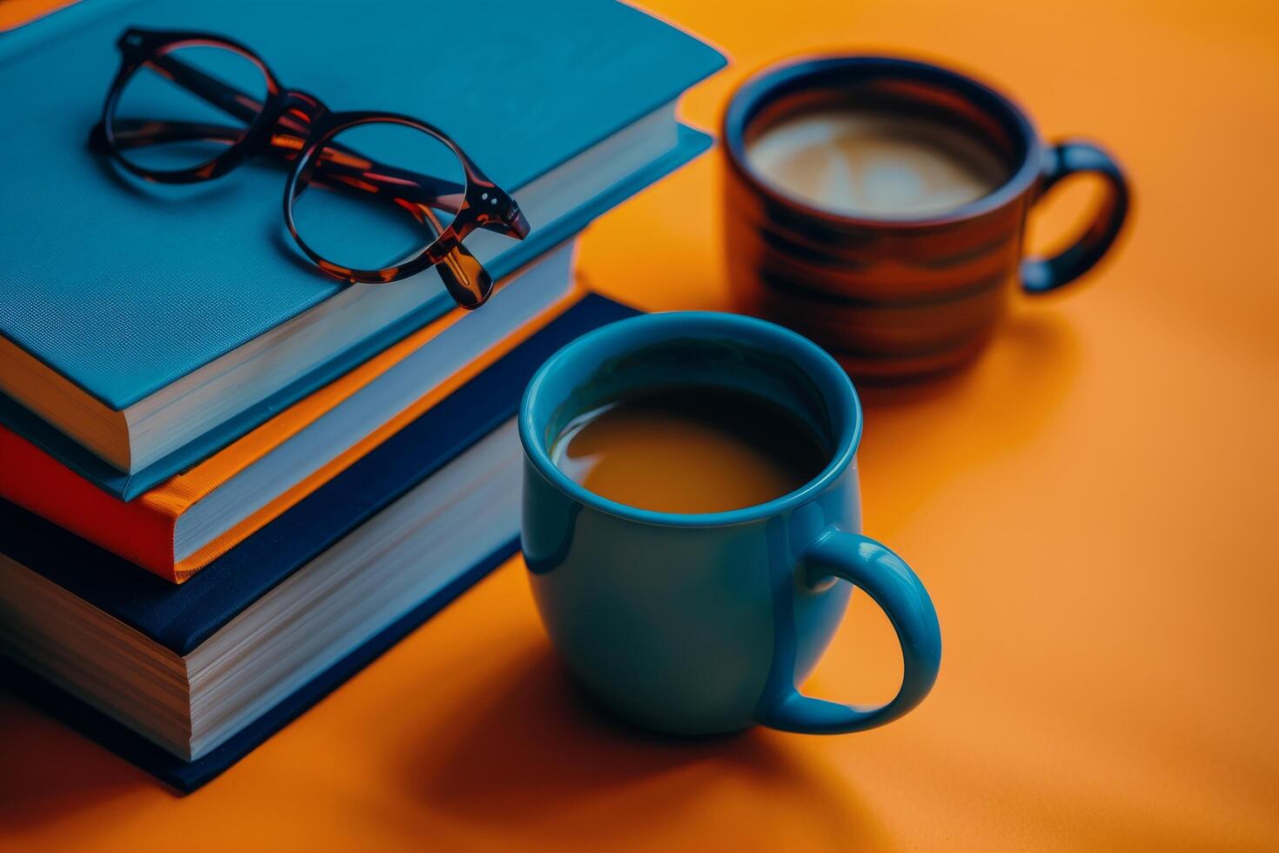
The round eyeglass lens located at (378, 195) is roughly 5 cm across.
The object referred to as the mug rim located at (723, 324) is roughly 9 cm long.
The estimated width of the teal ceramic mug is 9 cm.
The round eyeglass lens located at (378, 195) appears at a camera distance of 55 cm.
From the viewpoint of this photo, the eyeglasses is 56 cm away.
